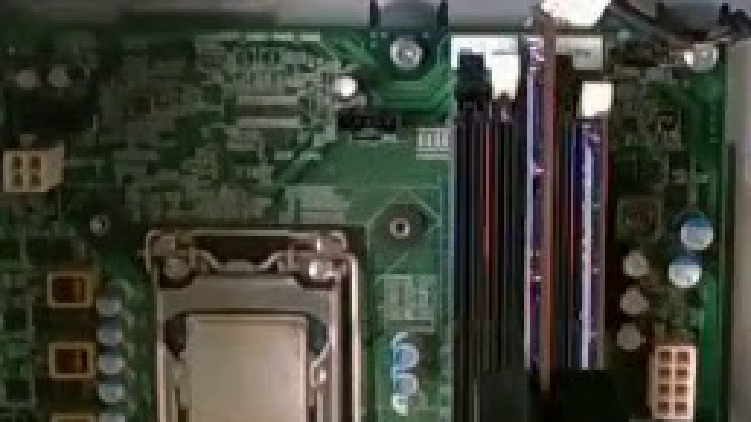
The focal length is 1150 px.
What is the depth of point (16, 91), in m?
0.283
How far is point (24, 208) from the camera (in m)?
0.286
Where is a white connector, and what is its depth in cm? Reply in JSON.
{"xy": [30, 173], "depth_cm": 27.6}
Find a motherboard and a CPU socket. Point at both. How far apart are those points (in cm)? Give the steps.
Motherboard: pixel (100, 277), depth ~ 28.7 cm
CPU socket: pixel (257, 304), depth ~ 28.4 cm
Offset in the image plane ~ 4.0 cm
Depth offset = 28.7 - 28.4 = 0.3 cm
Distance = sqrt(offset in the image plane**2 + depth offset**2) = sqrt(4.0**2 + 0.3**2) = 4.0 cm
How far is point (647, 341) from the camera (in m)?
0.284
